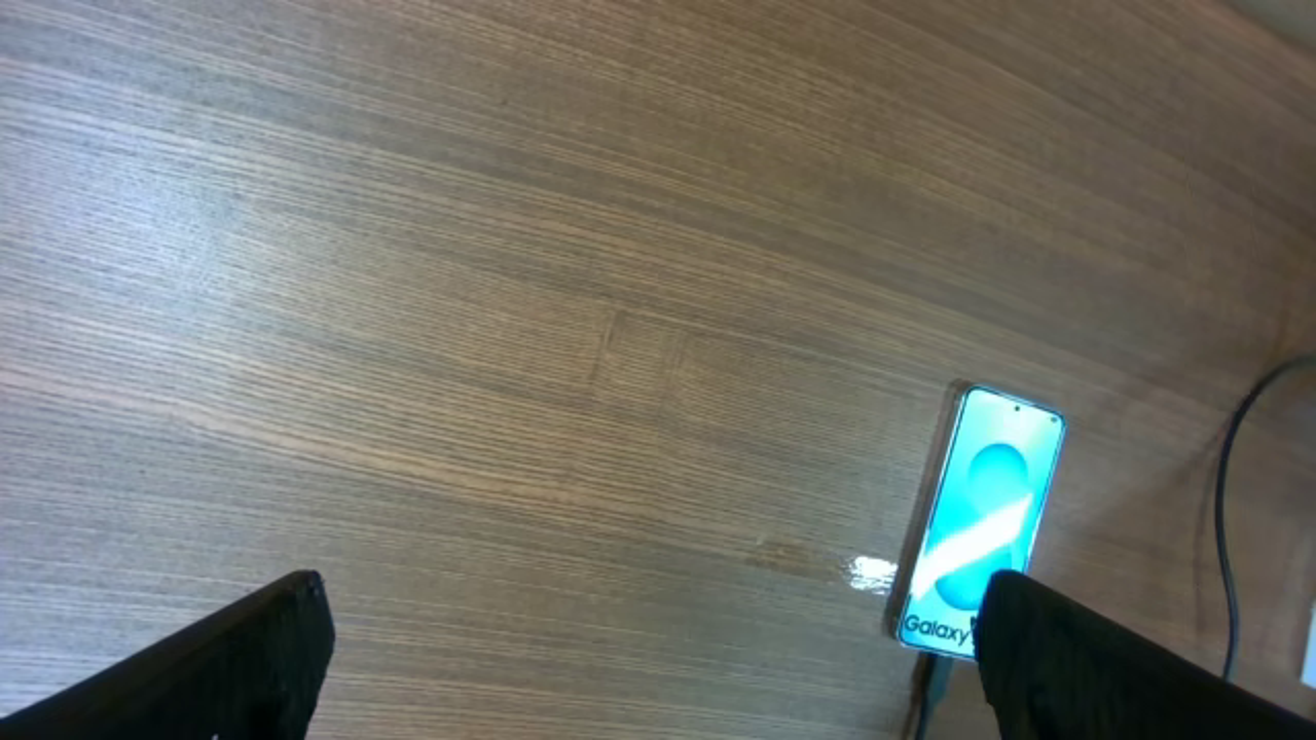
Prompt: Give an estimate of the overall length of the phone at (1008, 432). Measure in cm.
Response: 14.5 cm

